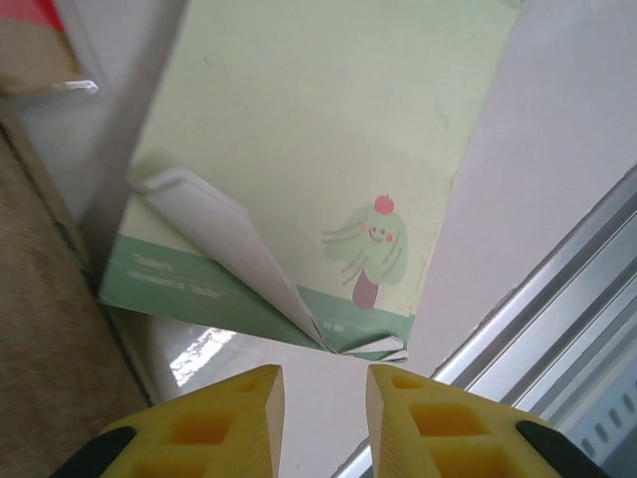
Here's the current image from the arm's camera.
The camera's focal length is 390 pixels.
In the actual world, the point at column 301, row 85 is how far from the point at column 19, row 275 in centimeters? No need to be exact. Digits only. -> 8
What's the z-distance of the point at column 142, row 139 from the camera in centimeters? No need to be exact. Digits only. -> 9
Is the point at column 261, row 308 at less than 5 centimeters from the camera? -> no
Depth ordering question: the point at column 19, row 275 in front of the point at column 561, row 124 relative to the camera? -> yes
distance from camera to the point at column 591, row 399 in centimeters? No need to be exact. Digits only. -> 20
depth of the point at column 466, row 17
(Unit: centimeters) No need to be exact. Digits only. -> 12
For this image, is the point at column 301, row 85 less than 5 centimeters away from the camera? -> no
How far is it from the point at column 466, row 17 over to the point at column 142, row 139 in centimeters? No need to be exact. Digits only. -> 10
